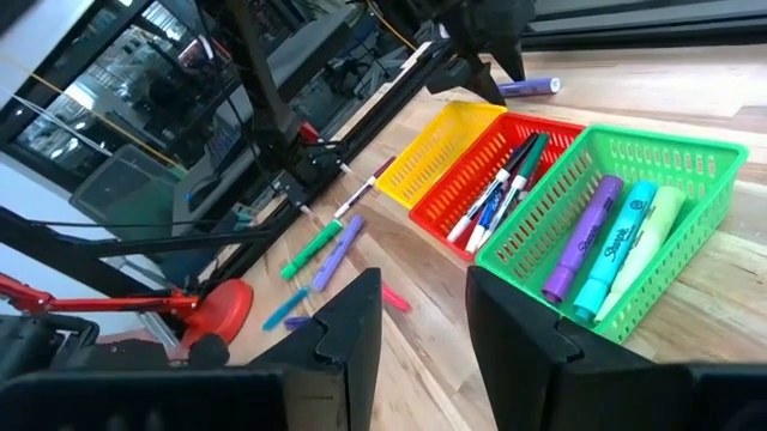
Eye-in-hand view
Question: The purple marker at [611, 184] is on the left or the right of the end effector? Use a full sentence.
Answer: In this image, the purple marker at [611, 184] sits on the gripper's right.

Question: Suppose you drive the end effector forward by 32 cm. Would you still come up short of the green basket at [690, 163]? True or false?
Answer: False.

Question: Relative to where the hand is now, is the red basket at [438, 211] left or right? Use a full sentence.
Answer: The red basket at [438, 211] is positioned to the gripper's right.

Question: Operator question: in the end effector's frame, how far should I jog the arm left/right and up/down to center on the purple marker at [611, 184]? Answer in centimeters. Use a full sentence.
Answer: Aligning the claw with the purple marker at [611, 184] in the end effector's frame takes 17.0 cm right and 3.2 cm down.

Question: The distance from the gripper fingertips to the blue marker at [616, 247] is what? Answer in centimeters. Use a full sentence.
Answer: Right now, the blue marker at [616, 247] is 23.2 cm from the gripper tips.

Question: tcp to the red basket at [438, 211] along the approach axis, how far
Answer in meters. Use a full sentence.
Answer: Ignoring sideways offset, the red basket at [438, 211] is ahead of the fingertips along the gripper's axis by 0.294 m.

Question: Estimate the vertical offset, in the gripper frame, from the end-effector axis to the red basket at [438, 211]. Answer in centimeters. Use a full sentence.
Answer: The up/down move of the end effector in its own frame that lines it up with the red basket at [438, 211] is 8.6 cm down.

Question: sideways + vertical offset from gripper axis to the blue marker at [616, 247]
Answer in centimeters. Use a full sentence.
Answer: The in-plane displacement from the gripper axis to the blue marker at [616, 247] amounts to 15.5 cm right and 6.5 cm down.

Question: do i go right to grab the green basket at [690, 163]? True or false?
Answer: True.

